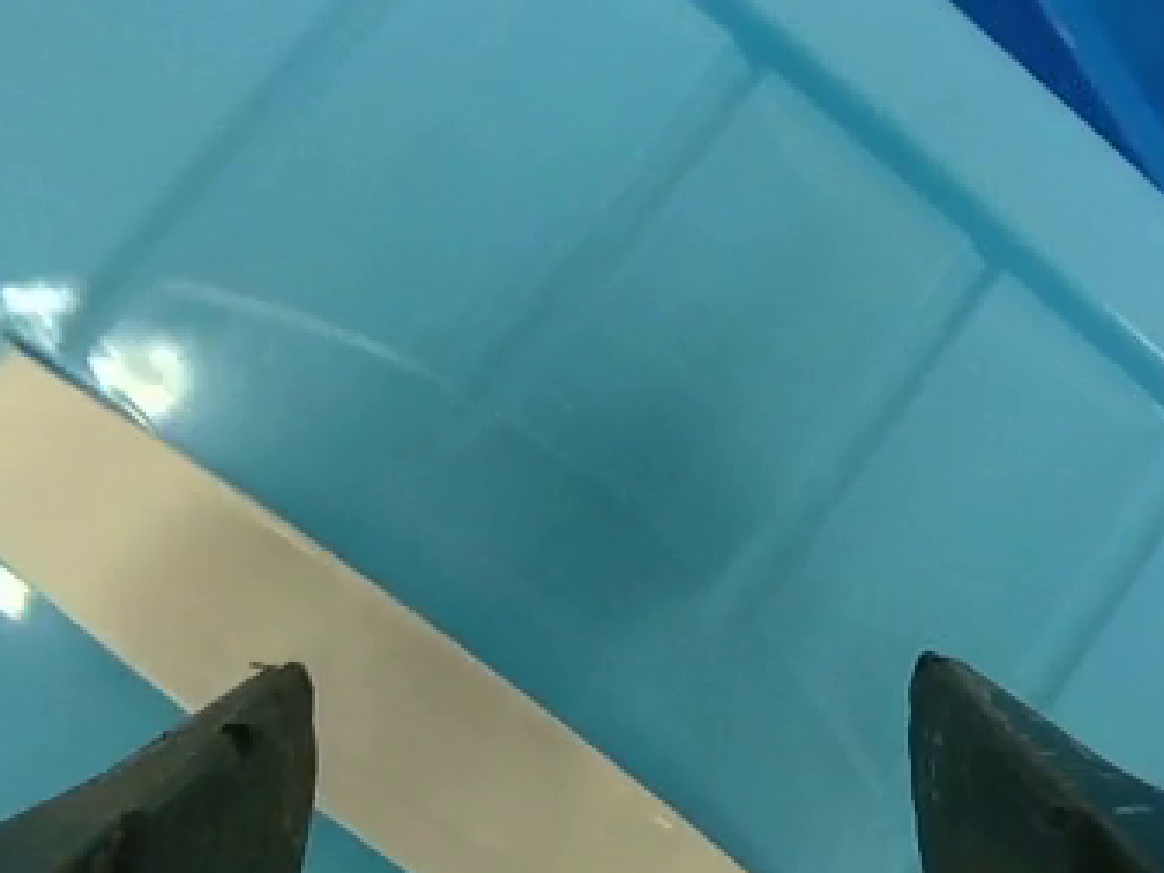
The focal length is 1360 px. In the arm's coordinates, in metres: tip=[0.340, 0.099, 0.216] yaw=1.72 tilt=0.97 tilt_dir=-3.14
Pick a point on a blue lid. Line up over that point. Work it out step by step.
Blue lid: at (365, 71)
Going straight down, the gripper lands at: (566, 697)
Offset right in the image ≈ -0.027 m
Offset up in the image ≈ 0.080 m
Image right, in the arm's axes = (cos(yaw), sin(yaw)) = (cos(1.72), sin(1.72)) = (-0.149, 0.989)
Image up, in the arm's axes = (-sin(yaw), cos(yaw)) = (-0.989, -0.149)
Move = offset right × image right + offset up × image up = -0.027 × (-0.149, 0.989) + 0.080 × (-0.989, -0.149) = (-0.075, -0.039) m
Target = tip + move = (0.340, 0.099) + (-0.075, -0.039) = (0.265, 0.060) m
Length of the move = √((-0.075)² + (-0.039)²) = 0.085 m
Lined up before the move (within 0.02 m)? 0.085 ≥ 0.02, so no
